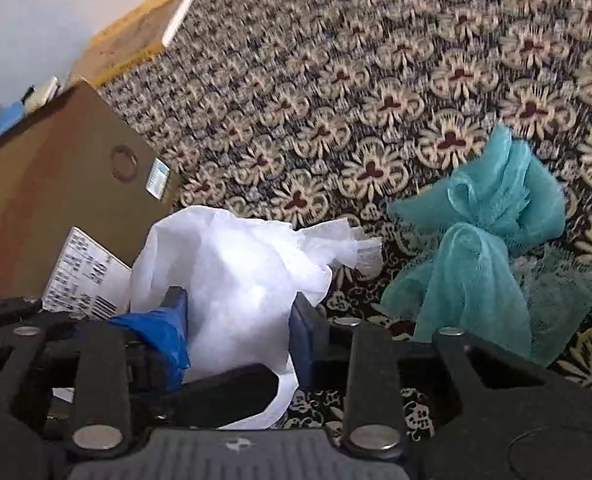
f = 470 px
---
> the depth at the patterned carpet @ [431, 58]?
The patterned carpet @ [431, 58] sits about 27.9cm away.
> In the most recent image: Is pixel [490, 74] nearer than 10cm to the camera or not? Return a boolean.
false
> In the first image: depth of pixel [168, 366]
Around 9.8cm.
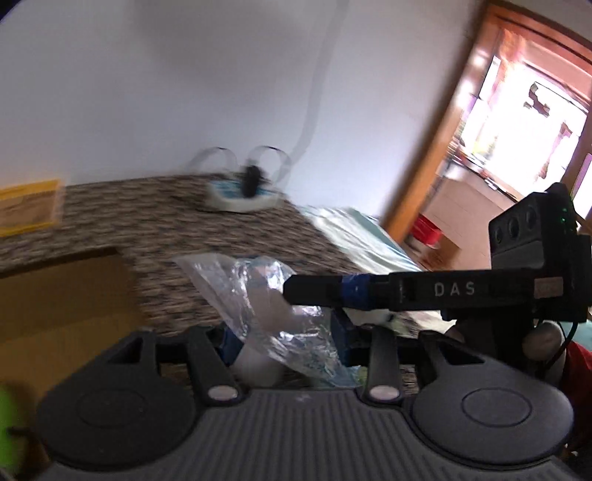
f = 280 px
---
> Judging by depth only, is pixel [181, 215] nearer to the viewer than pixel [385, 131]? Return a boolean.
true
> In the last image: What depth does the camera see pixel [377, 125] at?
Estimated at 104.1cm.
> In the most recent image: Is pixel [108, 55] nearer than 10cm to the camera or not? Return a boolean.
false
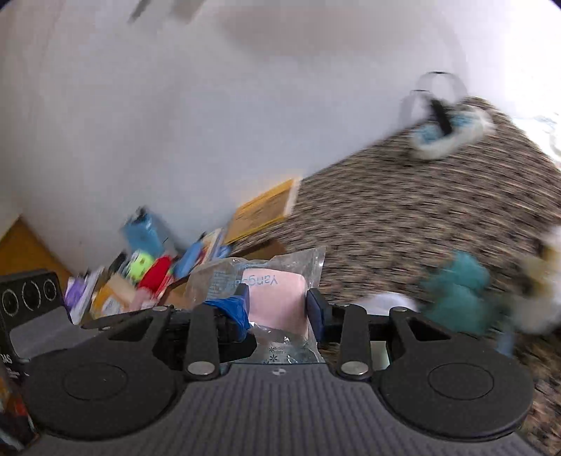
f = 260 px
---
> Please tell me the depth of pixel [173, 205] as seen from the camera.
Maybe 99.3cm.
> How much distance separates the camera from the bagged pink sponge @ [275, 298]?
It's roughly 13.5cm from the lens.
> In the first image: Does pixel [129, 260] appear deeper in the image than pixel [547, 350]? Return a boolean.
true
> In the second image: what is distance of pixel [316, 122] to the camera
Estimated at 85.1cm.
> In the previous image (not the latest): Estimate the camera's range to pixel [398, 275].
It's about 11.9cm away.
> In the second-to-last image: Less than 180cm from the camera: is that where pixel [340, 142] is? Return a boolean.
true
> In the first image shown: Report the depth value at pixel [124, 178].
It's about 30.6cm away.
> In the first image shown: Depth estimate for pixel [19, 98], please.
About 89.1cm from the camera.
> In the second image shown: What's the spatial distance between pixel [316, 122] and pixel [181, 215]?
roughly 55.7cm
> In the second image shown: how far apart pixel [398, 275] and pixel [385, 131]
Estimated: 115.0cm.
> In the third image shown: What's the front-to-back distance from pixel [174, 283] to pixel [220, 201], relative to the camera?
It's 38.0cm farther away.
